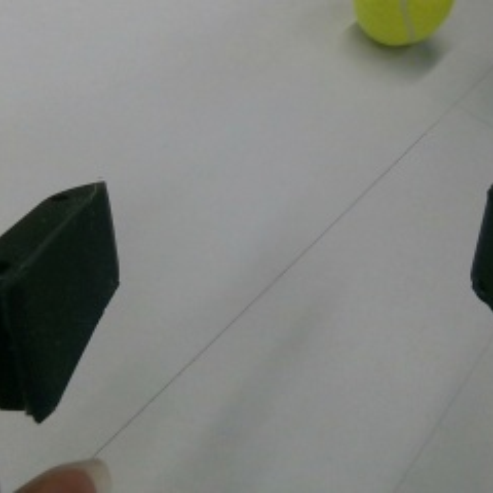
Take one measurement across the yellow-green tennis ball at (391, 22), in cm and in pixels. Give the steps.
True size: about 5.4 cm
Endpoints: (358, 22), (442, 22)
Size in the image = 442 - 358 = 84 px
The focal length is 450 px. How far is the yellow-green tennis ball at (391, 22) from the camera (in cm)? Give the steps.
Distance = focal length * true size / size in the image = 450 * 5.4 / 84 = 28.9 cm
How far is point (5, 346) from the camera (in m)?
0.068
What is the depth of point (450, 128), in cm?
27.9
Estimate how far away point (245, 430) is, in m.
0.174
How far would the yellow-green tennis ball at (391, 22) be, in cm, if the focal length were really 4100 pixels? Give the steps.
Distance = focal length * true size / size in the image = 4100 * 5.4 / 84 = 263.6 cm
